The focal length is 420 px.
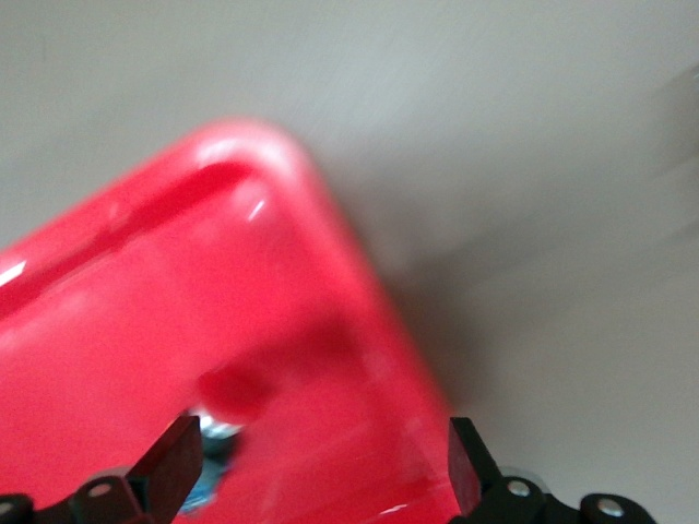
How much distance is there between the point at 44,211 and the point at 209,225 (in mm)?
89

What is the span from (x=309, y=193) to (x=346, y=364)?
96 millimetres

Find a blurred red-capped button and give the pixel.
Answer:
(224,399)

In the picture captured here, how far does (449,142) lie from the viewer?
0.658 ft

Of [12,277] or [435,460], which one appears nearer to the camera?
[12,277]

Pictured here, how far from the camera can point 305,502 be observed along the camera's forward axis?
0.257 meters

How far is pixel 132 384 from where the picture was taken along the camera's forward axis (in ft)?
0.781

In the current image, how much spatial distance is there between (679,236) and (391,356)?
0.155 meters

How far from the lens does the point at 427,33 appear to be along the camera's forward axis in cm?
18.8

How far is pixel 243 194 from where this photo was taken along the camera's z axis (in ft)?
0.677

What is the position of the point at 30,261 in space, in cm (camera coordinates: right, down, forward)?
(-15.2, -0.2, 19.8)

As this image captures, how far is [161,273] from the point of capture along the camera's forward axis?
0.219m

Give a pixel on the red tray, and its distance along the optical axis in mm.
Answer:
[131, 306], 225 mm

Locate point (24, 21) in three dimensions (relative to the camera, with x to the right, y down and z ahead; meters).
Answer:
(-0.150, -0.112, 0.193)

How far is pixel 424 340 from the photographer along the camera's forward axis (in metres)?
0.228

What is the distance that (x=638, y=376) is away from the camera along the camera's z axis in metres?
0.231

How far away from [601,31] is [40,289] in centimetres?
29.7

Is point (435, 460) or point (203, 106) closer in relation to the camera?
point (203, 106)

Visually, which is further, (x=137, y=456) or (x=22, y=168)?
(x=137, y=456)
